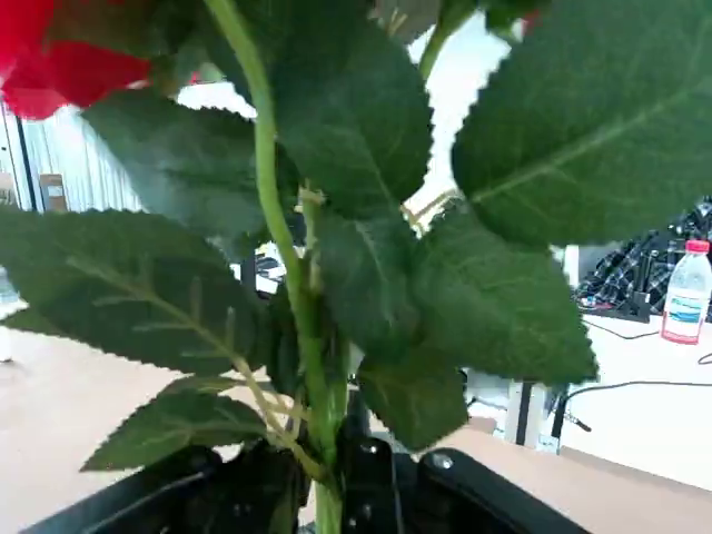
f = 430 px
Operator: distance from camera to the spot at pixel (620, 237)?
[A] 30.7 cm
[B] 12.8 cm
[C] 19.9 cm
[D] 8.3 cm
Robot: [D] 8.3 cm
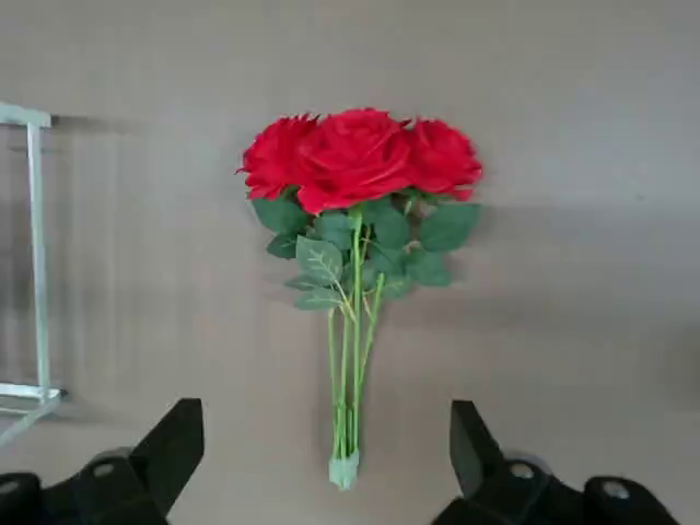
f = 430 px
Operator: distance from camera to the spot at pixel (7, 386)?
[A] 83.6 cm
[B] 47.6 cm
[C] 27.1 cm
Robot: [B] 47.6 cm
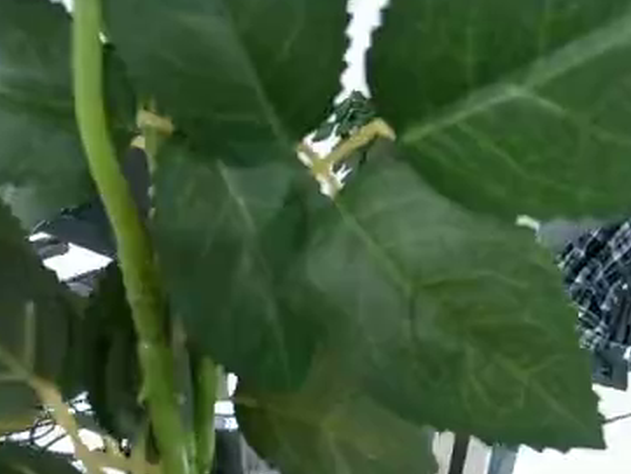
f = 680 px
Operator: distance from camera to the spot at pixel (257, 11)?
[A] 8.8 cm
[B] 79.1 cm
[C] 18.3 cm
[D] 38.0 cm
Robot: [A] 8.8 cm
